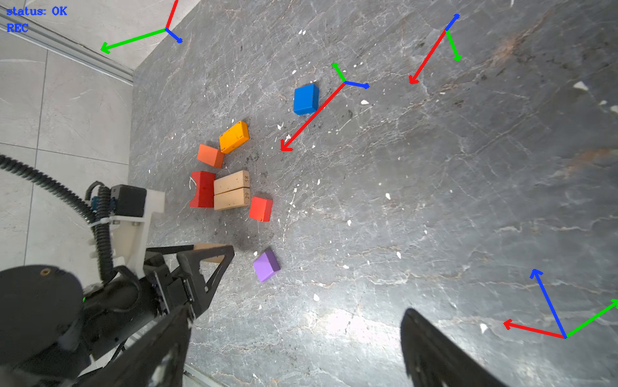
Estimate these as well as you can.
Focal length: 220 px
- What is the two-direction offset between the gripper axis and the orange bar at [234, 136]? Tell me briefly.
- Correction is 0.097 meters to the left and 0.006 meters up.
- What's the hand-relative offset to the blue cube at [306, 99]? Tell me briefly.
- 0.017 meters to the right, 0.064 meters up and 0.240 meters forward, relative to the hand.
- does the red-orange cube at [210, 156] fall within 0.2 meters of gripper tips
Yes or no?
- no
